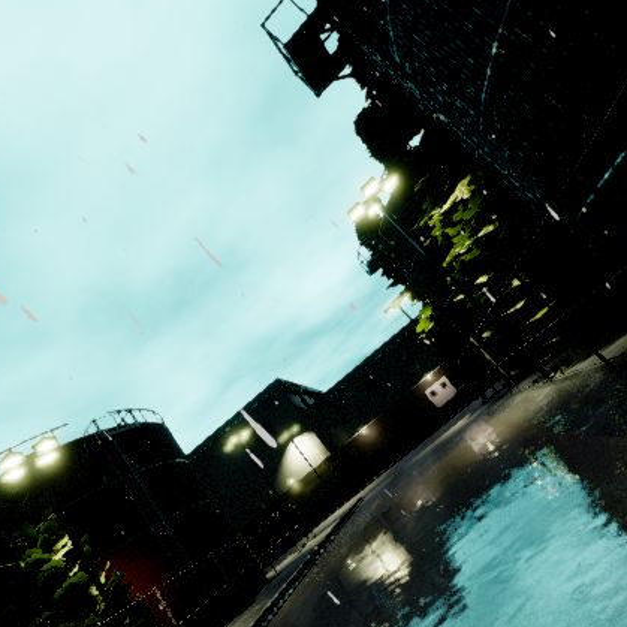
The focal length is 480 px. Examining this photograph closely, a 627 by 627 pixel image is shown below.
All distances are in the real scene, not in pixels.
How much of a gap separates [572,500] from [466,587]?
1607 millimetres

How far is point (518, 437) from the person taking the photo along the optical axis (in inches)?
475

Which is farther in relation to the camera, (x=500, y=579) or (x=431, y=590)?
(x=431, y=590)

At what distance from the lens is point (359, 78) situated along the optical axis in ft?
68.3

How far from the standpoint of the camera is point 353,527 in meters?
21.9

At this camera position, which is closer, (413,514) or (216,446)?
(413,514)

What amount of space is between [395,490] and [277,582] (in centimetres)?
762

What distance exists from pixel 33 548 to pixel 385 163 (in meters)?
22.2

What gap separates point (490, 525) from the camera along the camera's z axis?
6.99m

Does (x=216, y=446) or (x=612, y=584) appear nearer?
(x=612, y=584)

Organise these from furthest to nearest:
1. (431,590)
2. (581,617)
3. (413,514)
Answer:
(413,514) > (431,590) > (581,617)

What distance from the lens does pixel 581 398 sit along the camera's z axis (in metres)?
10.4

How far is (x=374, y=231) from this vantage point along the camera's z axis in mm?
39881

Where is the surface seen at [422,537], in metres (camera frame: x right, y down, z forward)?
(2.19, 4.55, 9.47)

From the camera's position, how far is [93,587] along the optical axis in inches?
713

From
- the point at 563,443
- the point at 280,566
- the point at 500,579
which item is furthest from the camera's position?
the point at 280,566

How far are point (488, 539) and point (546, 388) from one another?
1071 cm

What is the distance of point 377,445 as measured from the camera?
187 feet

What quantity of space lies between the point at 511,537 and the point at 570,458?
1989 millimetres

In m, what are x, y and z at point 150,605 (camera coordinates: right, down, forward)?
(-7.74, 13.86, 21.48)

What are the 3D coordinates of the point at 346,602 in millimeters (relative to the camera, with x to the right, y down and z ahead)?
(638, 5709, 9103)

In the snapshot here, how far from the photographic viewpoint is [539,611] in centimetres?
388

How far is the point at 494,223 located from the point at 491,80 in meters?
7.65
